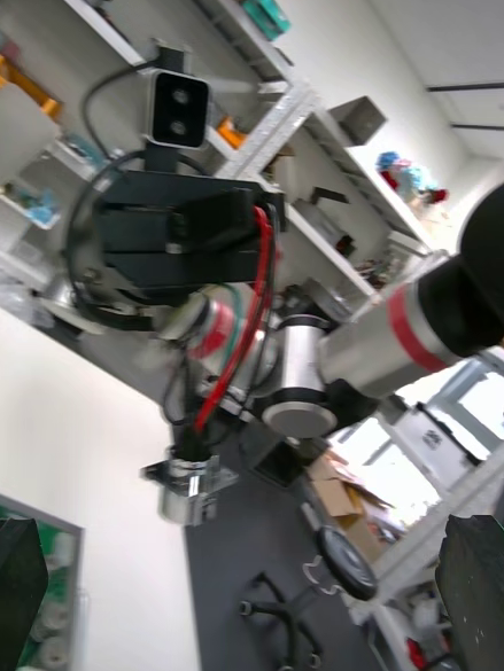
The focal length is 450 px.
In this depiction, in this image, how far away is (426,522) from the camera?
2.771m

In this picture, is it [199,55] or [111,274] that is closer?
[111,274]

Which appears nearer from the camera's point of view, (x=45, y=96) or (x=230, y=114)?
(x=45, y=96)

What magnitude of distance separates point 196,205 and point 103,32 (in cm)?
246.9

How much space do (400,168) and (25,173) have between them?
2308 mm

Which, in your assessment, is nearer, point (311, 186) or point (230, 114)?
point (230, 114)

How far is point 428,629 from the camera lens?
122.38 inches

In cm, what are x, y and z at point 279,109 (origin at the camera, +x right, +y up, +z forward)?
(15.5, 127.9, 251.4)

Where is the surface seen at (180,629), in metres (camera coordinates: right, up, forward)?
(-0.092, -0.380, 0.581)

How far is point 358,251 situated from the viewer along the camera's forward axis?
3.445 m

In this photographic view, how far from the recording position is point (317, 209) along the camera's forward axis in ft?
9.593

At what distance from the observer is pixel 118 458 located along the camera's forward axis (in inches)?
30.29

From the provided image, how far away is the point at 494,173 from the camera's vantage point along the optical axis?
3.103 meters

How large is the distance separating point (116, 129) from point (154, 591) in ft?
8.986

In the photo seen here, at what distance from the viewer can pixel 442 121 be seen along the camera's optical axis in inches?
123.33

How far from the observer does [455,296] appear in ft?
1.218

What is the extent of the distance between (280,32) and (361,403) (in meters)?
2.579
